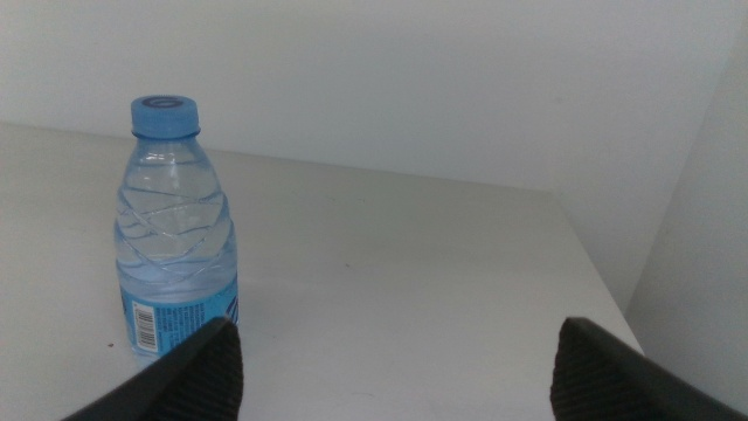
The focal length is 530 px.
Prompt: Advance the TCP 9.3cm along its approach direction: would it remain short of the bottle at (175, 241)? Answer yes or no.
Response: Yes

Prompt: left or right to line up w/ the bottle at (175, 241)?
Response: Left

